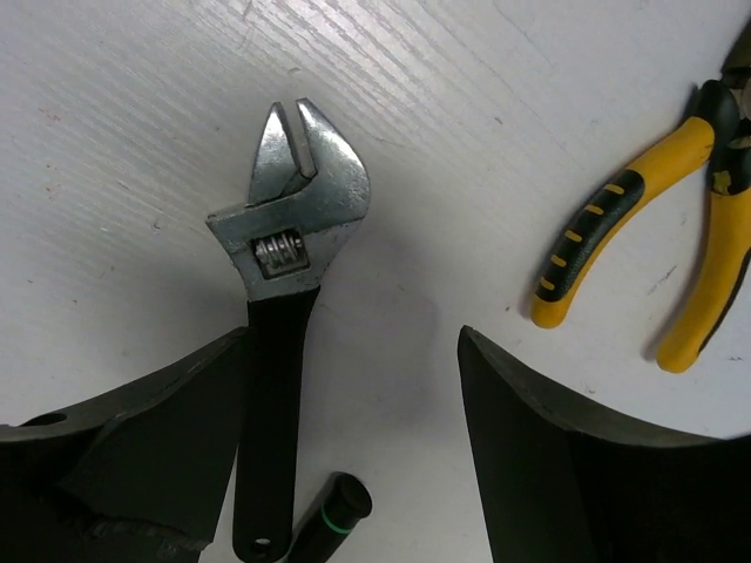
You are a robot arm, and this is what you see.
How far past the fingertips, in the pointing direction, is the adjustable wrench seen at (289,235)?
About 21 mm along the axis.

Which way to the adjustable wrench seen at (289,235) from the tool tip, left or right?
I'd say left.

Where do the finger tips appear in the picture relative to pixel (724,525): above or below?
In the picture, the finger tips are above pixel (724,525).

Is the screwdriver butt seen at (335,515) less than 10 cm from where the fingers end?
yep

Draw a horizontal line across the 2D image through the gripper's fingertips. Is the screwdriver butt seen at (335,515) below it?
Yep.

